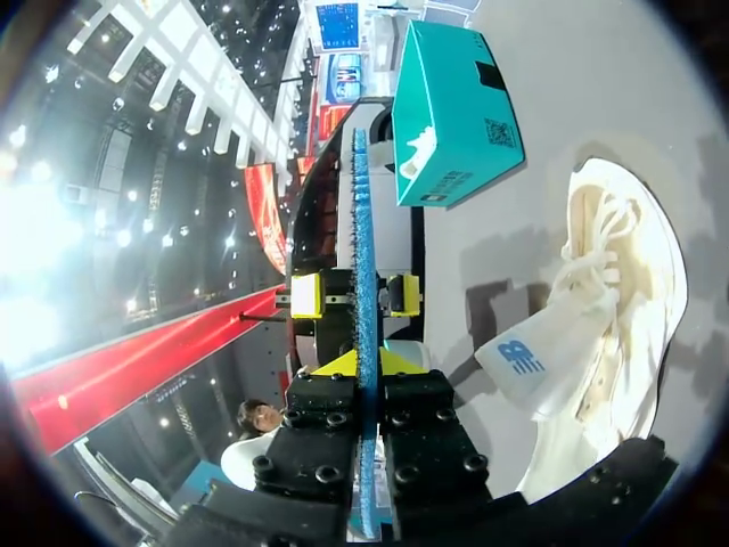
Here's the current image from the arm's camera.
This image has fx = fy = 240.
### Camera distance of pixel (305, 106)? Answer in inches.
242.9 inches

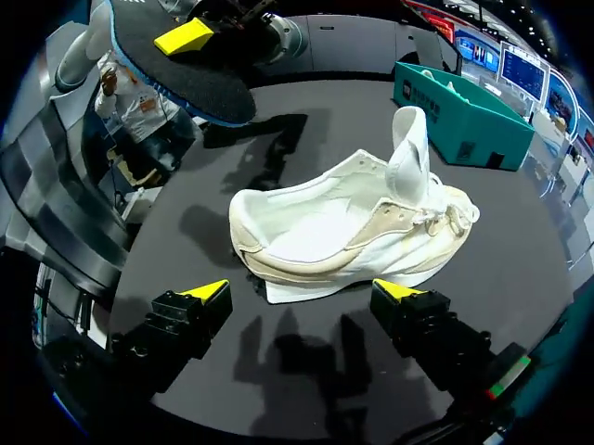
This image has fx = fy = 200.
### Camera distance of pixel (402, 172)? Answer in inches.
4.4 inches

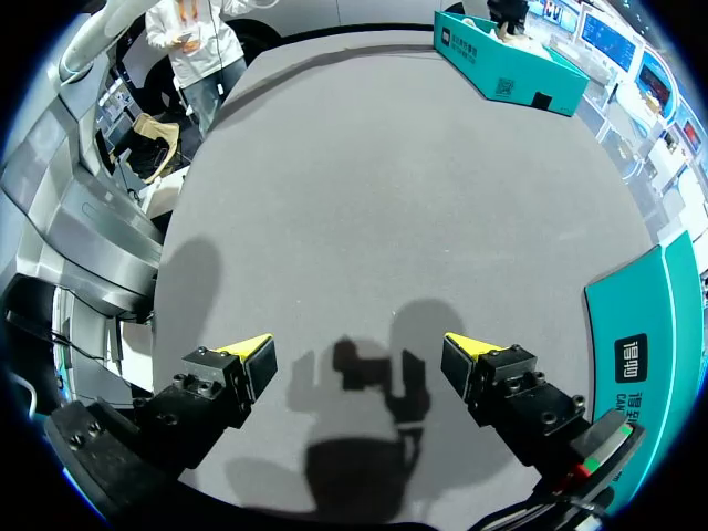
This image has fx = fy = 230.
### Camera distance of pixel (195, 312)? Answer in inches.
9.6 inches

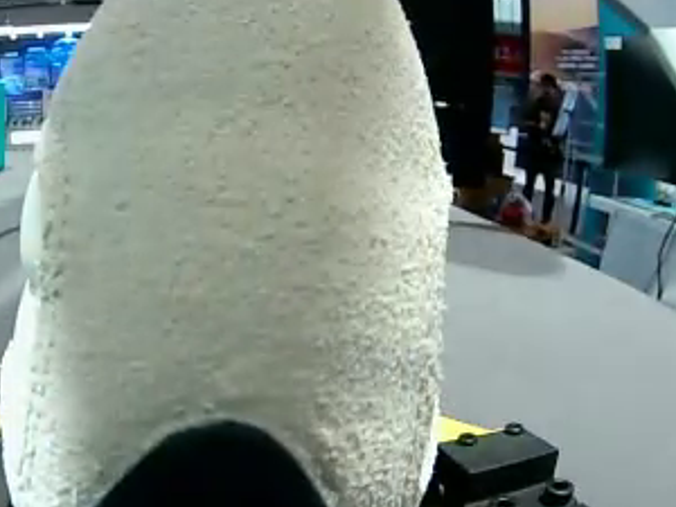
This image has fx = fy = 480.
### Camera distance of pixel (93, 417)? Answer in inches.
2.3 inches

